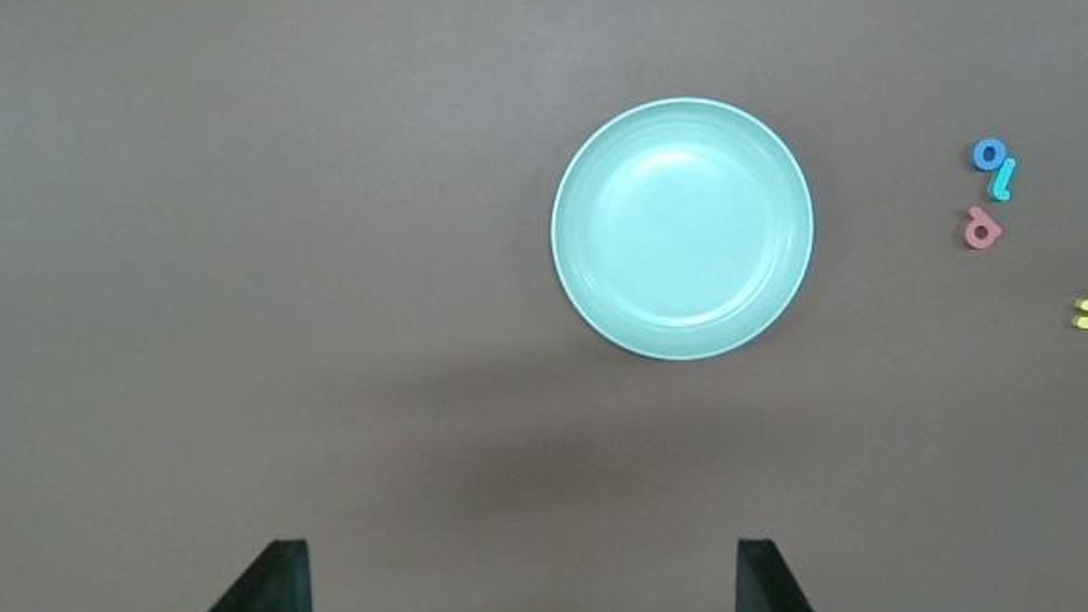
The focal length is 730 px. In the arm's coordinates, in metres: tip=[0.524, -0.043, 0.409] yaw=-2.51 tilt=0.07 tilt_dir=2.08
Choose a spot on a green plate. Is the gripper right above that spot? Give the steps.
Green plate: pixel (683, 217)
Going straight down, the gripper lands at: (562, 282)
Gap right in the image ≈ 0.095 m
Gap up in the image ≈ 0.045 m
Image right, in the arm's axes = (cos(yaw), sin(yaw)) = (cos(-2.51), sin(-2.51)) = (-0.807, -0.590)
Image up, in the arm's axes = (-sin(yaw), cos(yaw)) = (0.590, -0.807)
Move = gap right · image right + gap up · image up = 0.095 · (-0.807, -0.590) + 0.045 · (0.590, -0.807) = (-0.050, -0.092) m
Goal = tip + move = (0.524, -0.043) + (-0.050, -0.092) = (0.474, -0.135) m
Length of the move = √((-0.050)² + (-0.092)²) = 0.105 m
Lined up (within 0.02 m)? 0.105 ≥ 0.02, so no
